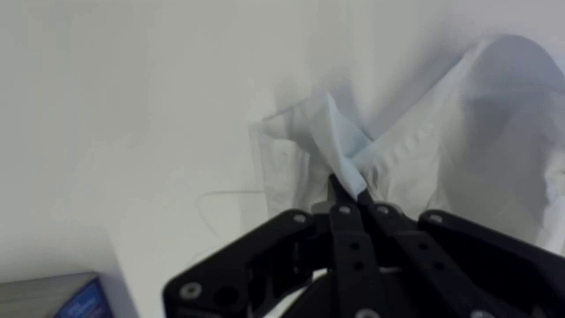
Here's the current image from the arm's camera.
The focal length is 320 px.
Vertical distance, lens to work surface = 6 inches.
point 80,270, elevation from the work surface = 0 inches.
